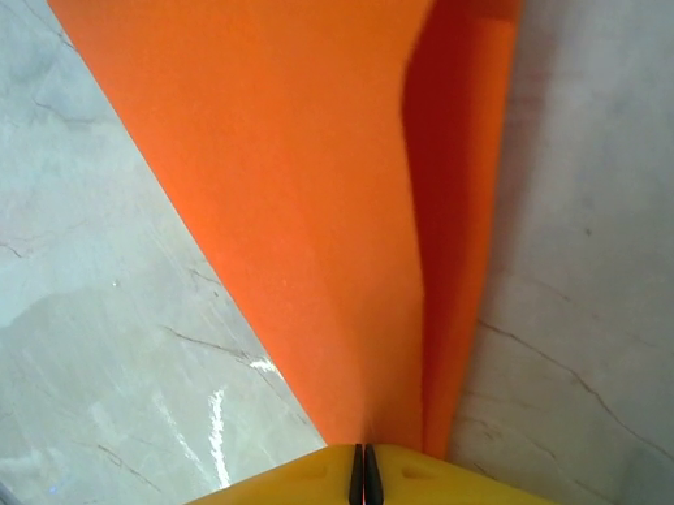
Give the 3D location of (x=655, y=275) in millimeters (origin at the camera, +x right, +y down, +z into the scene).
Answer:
(35, 3, 55)

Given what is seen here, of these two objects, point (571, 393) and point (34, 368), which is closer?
point (571, 393)

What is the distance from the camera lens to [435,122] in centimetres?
6.3

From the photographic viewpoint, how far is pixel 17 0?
11.3 centimetres

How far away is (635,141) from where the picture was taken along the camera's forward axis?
0.173ft

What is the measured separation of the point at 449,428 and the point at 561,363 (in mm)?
22

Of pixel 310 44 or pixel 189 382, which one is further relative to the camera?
pixel 189 382

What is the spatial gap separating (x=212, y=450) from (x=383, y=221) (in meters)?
0.08

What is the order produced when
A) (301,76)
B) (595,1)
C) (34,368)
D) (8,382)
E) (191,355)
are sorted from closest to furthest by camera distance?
(595,1) → (301,76) → (191,355) → (34,368) → (8,382)

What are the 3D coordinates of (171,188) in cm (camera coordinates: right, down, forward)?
(-3.1, -1.2, 9.8)

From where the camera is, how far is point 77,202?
0.412 ft

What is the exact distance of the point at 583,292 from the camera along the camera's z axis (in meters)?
0.06

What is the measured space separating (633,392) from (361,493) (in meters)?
0.04

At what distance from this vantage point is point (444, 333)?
2.80 inches

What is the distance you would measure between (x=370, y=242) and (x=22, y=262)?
12.9cm

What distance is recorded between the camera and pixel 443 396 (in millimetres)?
75

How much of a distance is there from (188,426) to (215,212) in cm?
6.4

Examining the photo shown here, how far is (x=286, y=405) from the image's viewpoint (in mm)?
102

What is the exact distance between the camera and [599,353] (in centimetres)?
6.1

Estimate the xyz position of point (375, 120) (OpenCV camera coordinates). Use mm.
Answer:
(5, -17, 67)

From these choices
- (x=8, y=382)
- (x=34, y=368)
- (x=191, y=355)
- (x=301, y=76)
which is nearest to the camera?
(x=301, y=76)

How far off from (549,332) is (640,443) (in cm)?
1.8

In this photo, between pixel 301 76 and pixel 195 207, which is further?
pixel 195 207
